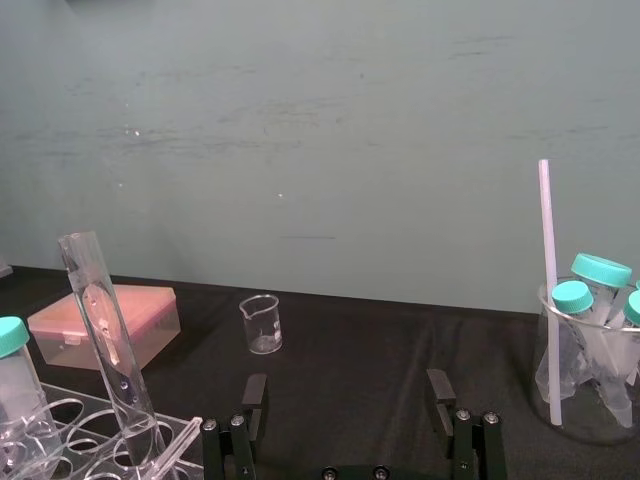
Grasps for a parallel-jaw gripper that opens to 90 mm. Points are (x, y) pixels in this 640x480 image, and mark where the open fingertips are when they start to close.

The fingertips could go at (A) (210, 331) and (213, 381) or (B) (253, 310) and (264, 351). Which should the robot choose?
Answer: B

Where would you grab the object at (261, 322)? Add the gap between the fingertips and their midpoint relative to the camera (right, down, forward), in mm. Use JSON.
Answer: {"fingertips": [[234, 333], [291, 323]], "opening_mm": 60, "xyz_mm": [-63, 85, 408]}

